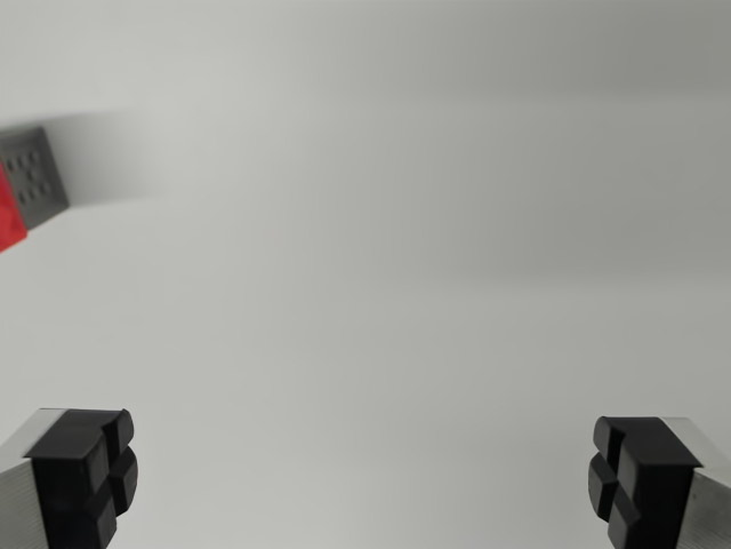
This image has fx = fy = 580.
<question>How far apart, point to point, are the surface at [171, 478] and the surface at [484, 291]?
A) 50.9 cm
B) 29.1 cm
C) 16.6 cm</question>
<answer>B</answer>
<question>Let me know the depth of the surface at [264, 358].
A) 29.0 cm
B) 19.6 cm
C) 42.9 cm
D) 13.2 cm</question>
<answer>C</answer>
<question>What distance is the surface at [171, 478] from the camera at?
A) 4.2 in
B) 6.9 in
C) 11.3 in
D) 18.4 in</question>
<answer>D</answer>
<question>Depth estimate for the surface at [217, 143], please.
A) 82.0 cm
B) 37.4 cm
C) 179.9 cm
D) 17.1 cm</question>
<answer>B</answer>
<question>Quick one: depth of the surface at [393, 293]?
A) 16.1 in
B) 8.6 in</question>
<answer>A</answer>
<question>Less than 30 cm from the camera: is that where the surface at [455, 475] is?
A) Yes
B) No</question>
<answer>B</answer>
